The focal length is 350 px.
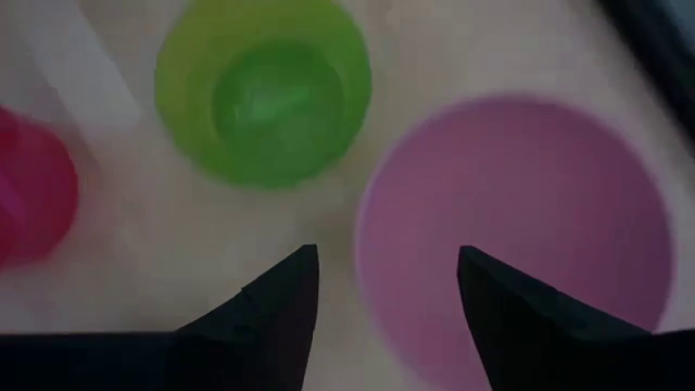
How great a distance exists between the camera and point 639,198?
0.554ft

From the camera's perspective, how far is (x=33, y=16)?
9.60 inches

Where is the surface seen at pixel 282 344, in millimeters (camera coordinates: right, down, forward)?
(-13, 29, 70)

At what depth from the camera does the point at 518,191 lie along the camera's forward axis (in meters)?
0.211

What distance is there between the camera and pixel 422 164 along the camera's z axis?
204mm

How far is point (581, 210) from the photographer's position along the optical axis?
19.1 centimetres

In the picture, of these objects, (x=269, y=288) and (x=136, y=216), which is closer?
(x=269, y=288)

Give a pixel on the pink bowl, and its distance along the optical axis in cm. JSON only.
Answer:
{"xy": [521, 227], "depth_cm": 21.3}

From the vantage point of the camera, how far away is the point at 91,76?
242 mm

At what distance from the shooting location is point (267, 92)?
0.237 metres

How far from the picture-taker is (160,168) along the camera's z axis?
0.239 metres

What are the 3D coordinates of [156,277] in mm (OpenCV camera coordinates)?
(-130, 54, 237)

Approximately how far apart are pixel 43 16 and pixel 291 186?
0.211m

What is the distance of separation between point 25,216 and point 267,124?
6.07 inches

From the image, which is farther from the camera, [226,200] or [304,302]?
[226,200]

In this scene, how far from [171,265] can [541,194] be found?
23.9 cm

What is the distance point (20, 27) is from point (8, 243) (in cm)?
15.2

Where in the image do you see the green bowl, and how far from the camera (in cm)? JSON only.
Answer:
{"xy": [261, 92], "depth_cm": 23.8}
